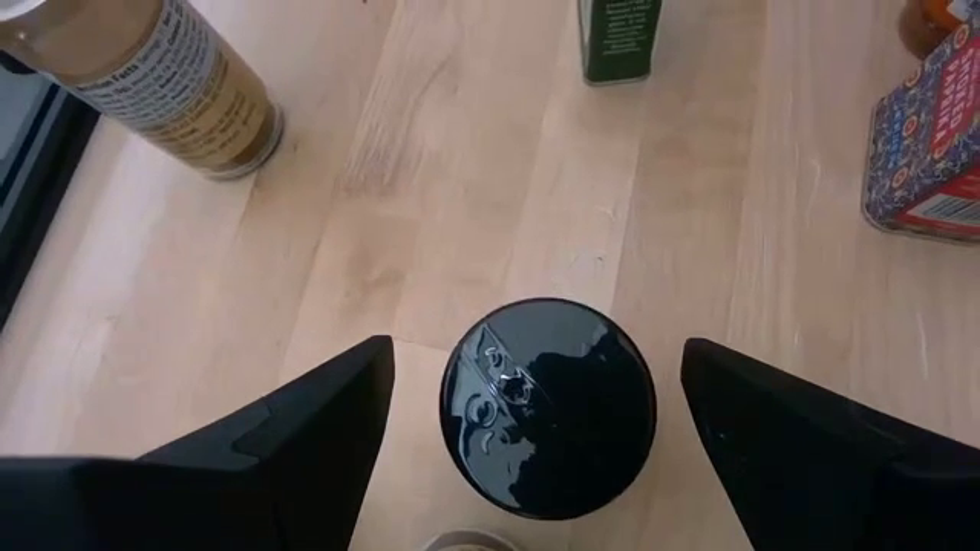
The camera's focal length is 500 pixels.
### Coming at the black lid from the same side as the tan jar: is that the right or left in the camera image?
Left.

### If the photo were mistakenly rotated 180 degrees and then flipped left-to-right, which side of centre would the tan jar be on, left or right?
Left.

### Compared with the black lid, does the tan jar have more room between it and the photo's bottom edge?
Yes.

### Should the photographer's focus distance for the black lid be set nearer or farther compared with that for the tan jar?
Nearer.

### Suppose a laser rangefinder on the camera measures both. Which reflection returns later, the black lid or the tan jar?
The tan jar.

